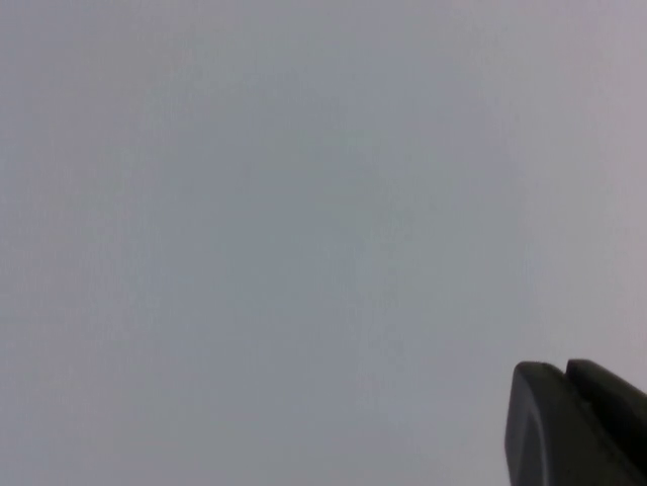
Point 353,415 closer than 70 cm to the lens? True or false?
true
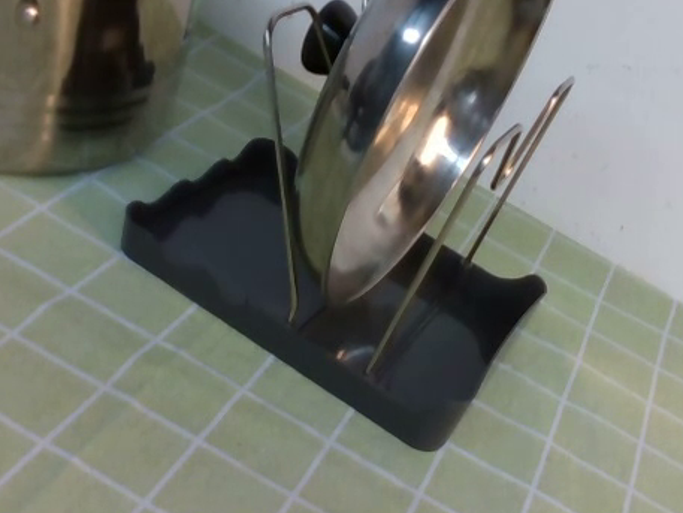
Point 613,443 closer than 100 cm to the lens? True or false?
true
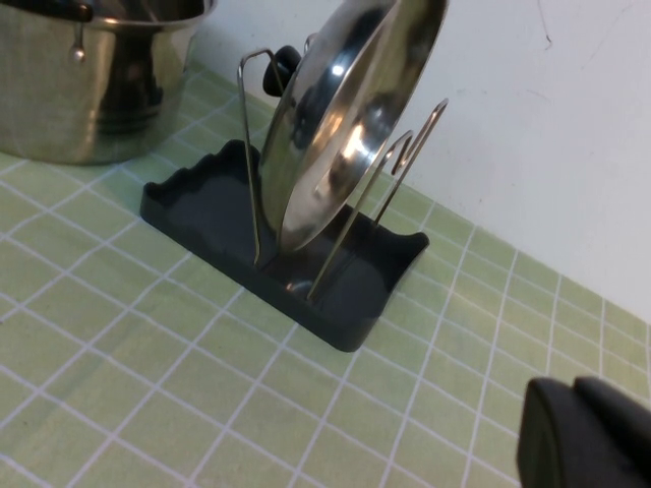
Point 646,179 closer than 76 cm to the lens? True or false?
true
